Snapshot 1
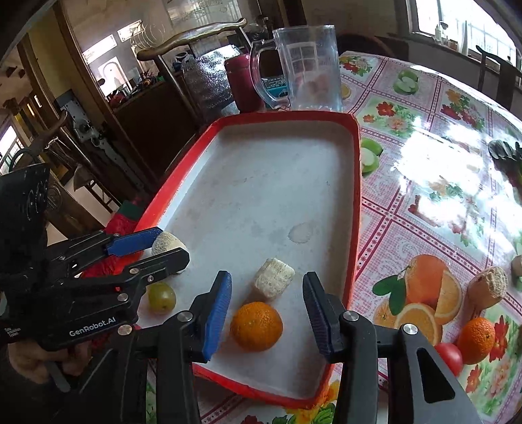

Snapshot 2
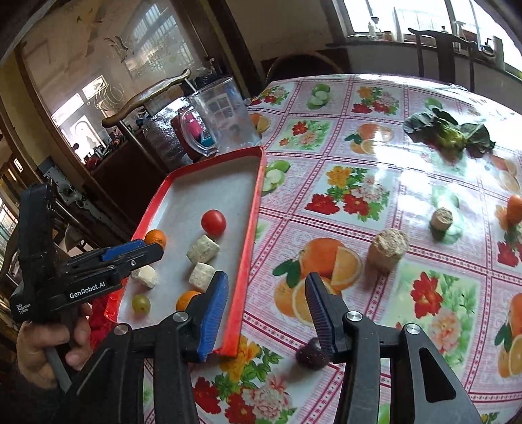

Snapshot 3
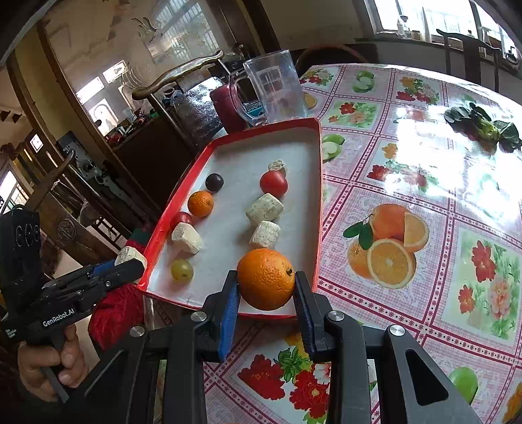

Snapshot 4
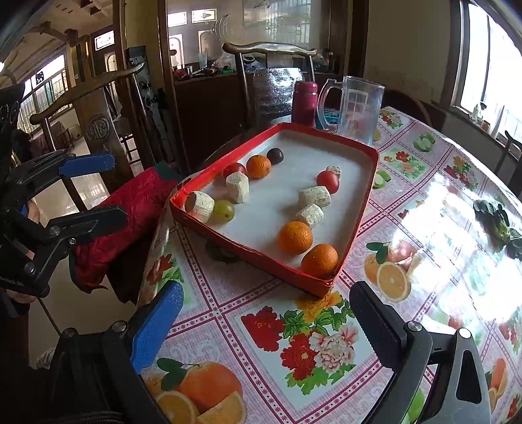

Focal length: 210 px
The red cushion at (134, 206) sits 56.0 cm from the camera.
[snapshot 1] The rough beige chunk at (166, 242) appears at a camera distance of 16.8 cm.
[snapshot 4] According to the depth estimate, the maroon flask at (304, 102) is 49.8 cm from the camera.
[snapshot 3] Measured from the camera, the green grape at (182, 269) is 20.1 cm away.
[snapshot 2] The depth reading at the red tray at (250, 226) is 21.8 cm.
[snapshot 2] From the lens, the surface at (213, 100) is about 29.5 cm away.
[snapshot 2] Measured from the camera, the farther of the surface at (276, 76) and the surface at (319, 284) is the surface at (276, 76).
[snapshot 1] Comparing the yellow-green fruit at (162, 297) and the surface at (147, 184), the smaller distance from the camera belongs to the yellow-green fruit at (162, 297).
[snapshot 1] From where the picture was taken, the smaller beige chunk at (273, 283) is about 13.4 cm away.
